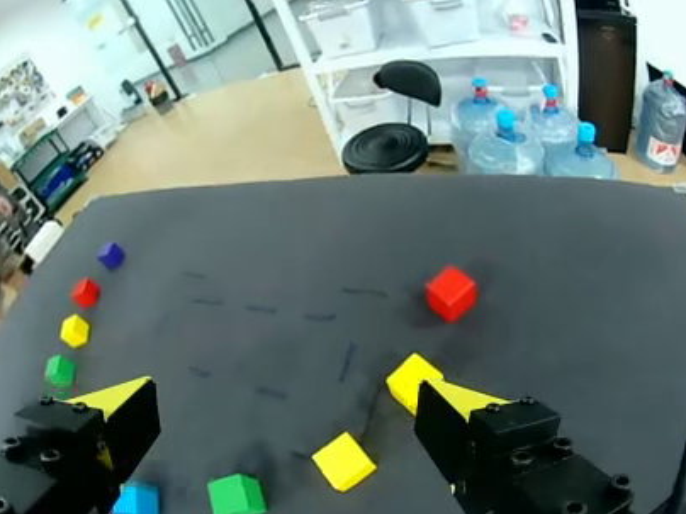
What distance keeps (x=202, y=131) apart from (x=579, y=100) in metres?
2.82

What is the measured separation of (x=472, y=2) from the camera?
984 mm

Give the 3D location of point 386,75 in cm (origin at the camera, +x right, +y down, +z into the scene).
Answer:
(16.6, -63.5, 114.4)

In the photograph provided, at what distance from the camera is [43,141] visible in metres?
3.01

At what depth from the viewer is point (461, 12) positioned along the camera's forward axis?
1028mm

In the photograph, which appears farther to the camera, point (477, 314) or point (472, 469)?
point (477, 314)

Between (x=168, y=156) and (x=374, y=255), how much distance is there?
2.89 metres

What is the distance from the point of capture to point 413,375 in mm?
246

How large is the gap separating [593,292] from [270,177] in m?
1.89

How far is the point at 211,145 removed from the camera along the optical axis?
2.56 meters

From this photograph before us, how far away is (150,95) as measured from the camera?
146.53 inches

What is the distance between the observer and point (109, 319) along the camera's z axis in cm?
41.9

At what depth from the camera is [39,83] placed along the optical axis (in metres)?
2.81

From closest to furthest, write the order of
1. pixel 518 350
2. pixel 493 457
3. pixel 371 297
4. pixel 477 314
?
pixel 493 457
pixel 518 350
pixel 477 314
pixel 371 297

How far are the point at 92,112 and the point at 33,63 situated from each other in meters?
1.20

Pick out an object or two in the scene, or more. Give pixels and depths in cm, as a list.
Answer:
- red cube (450, 292): 28.2 cm

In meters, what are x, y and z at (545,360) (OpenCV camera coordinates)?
(0.166, 0.082, 0.248)

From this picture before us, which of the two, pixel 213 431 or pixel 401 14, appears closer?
pixel 213 431
